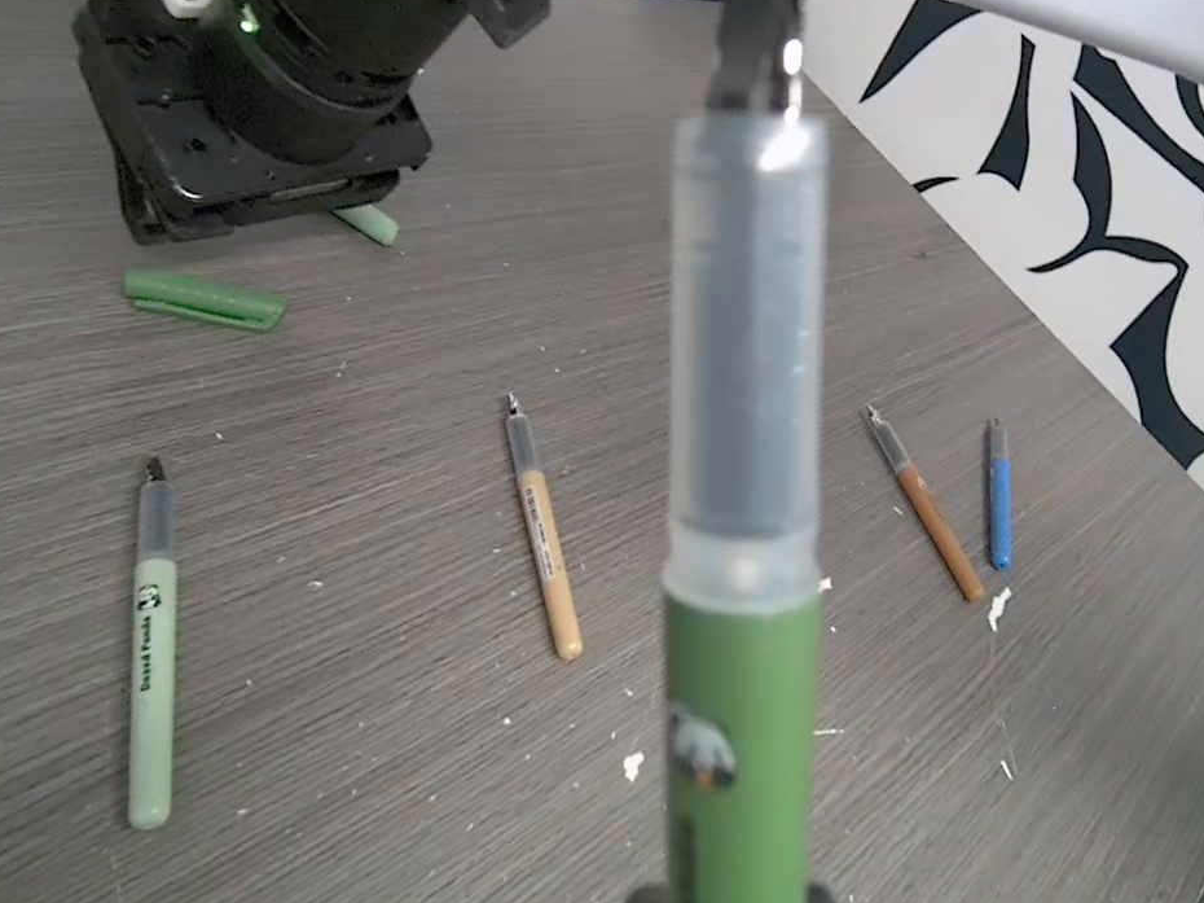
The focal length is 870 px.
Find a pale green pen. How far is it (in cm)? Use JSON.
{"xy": [149, 671], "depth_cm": 26.7}
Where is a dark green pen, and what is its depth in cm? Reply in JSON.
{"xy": [745, 730], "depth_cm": 6.0}
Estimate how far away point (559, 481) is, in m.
0.40
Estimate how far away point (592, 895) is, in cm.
29.3
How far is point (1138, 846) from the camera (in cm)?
41.0
